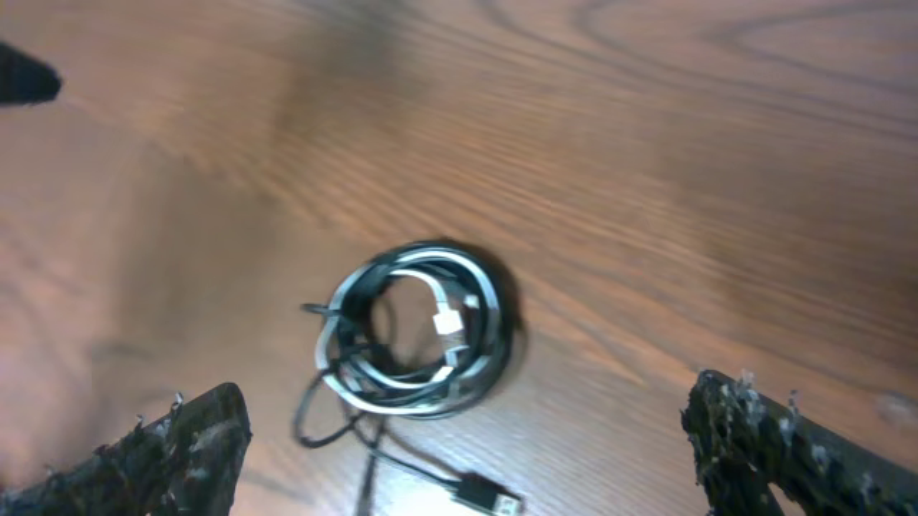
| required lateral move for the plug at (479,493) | right |
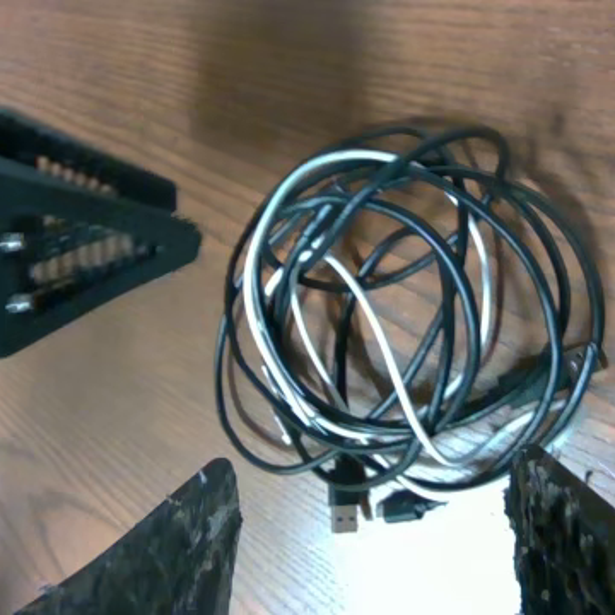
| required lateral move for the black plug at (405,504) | right |
